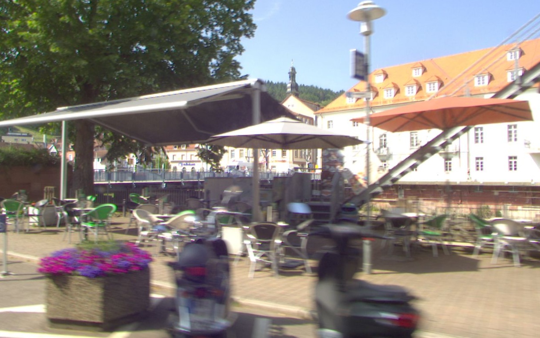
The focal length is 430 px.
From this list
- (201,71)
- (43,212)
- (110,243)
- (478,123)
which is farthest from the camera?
(201,71)

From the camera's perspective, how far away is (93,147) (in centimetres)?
1580

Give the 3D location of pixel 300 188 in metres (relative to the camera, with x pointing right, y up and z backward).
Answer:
(0.86, -0.54, -12.82)

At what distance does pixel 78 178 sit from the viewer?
15.5 m

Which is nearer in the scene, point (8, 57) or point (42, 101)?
point (8, 57)

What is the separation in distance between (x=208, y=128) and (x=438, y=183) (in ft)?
164

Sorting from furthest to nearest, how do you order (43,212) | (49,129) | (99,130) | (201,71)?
1. (49,129)
2. (99,130)
3. (201,71)
4. (43,212)

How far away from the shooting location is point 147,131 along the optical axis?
13.8m

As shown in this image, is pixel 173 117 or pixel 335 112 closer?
pixel 173 117

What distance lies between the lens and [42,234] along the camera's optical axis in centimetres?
1005

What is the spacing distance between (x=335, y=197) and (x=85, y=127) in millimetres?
9763

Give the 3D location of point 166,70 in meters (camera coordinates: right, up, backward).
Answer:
(-3.54, 3.24, -14.53)

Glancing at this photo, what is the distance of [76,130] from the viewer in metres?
18.4

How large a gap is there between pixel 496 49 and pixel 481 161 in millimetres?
50548

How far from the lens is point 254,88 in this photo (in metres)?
9.23

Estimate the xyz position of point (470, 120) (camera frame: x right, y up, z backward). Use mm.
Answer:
(3970, 935, -9013)

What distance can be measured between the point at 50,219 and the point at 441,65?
63438mm

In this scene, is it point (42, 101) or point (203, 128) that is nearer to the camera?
point (203, 128)

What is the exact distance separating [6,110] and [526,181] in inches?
2113

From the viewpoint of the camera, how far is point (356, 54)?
6.73m

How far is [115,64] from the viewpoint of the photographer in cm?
1253

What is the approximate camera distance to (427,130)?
10.9 m

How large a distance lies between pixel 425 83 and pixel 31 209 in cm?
6059
